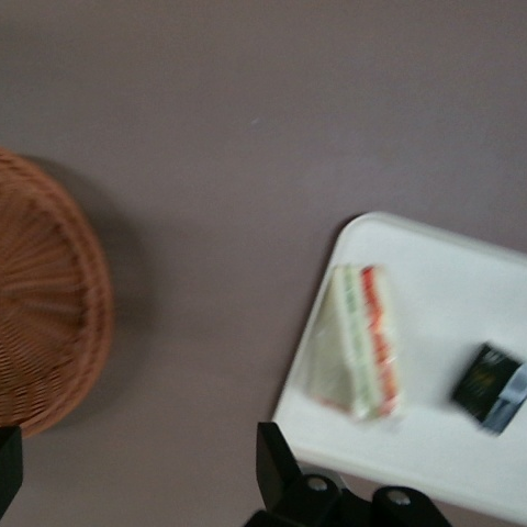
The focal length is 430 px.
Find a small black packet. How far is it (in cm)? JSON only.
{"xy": [497, 388], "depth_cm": 39.0}
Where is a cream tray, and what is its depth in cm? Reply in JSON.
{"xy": [461, 275], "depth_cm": 41.8}
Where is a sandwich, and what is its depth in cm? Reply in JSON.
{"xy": [357, 346], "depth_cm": 36.5}
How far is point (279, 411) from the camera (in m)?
0.446
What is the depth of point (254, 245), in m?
0.421
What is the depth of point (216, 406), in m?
0.454
